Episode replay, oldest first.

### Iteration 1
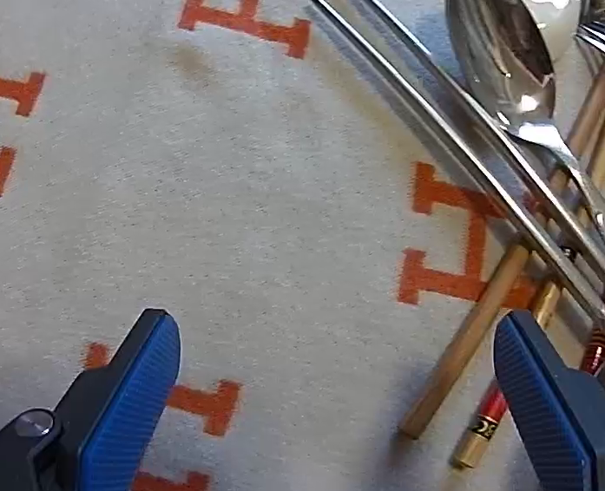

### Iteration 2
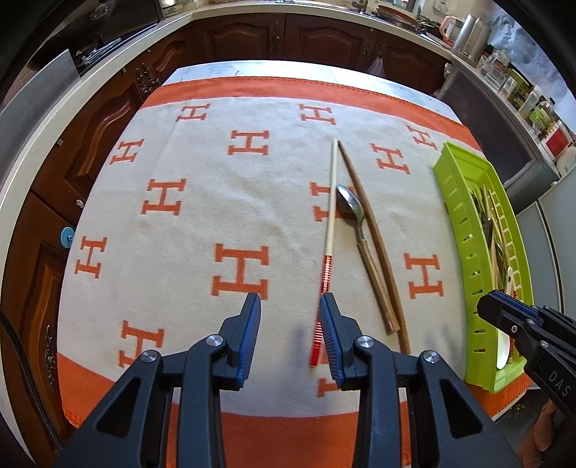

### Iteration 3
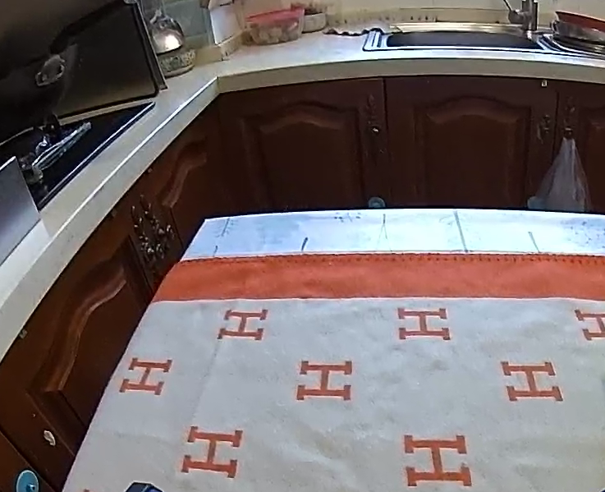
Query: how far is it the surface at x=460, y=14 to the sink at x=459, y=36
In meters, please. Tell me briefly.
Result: 0.23 meters or so.
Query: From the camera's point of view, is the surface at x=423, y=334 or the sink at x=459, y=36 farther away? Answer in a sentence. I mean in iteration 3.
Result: The sink at x=459, y=36, it's more distant.
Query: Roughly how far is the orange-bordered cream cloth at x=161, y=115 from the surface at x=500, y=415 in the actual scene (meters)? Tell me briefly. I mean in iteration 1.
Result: About 0.14 meters apart.
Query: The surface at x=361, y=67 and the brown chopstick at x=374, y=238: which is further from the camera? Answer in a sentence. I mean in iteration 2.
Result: My answer is the surface at x=361, y=67.
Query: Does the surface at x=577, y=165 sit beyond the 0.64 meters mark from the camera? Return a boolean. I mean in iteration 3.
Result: True
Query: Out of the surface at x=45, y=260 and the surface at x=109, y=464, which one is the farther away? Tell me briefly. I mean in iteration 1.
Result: the surface at x=45, y=260
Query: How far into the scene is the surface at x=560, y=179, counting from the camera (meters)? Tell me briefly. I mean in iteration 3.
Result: Roughly 1.01 meters from the viewpoint.
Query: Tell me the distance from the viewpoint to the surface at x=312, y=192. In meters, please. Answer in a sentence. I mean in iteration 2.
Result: It's roughly 0.21 meters from the lens.
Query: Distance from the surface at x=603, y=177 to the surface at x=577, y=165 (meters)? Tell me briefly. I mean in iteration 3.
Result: roughly 0.09 meters
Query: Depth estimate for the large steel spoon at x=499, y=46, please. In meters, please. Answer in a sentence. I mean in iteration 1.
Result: That's 0.16 meters.
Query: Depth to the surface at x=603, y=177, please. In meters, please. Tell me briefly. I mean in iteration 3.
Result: Roughly 1.01 meters from the viewpoint.
